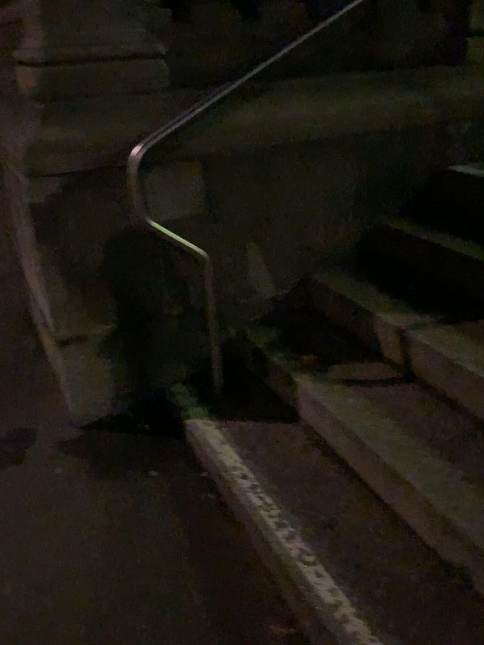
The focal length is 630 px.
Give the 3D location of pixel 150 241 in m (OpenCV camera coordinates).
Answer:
(-0.31, -0.28, 2.15)

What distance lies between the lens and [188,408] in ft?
7.34

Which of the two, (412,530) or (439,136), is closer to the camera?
(412,530)

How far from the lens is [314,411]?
196cm

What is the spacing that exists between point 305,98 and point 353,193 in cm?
41

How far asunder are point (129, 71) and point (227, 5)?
0.45m

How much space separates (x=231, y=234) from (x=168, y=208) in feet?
0.86

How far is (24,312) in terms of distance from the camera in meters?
3.14

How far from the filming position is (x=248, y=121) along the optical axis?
2.22 meters

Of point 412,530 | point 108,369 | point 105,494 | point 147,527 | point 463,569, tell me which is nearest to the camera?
point 463,569

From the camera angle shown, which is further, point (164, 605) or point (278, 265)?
point (278, 265)

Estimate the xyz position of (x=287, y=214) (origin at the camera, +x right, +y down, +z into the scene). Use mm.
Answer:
(169, -402, 2352)

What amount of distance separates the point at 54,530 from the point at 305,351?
1.01 metres

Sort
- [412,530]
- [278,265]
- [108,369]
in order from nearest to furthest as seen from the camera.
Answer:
[412,530], [108,369], [278,265]

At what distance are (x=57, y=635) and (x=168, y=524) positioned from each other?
16.5 inches

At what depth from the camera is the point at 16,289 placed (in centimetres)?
332

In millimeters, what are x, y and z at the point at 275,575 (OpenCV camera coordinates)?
(87, 658, 1641)

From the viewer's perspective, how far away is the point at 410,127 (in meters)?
2.47

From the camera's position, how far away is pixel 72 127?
2002 mm

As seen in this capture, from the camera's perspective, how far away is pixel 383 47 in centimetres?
246

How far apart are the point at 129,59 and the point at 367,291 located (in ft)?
3.65

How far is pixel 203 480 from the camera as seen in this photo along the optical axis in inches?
79.1

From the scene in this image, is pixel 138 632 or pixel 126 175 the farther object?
pixel 126 175
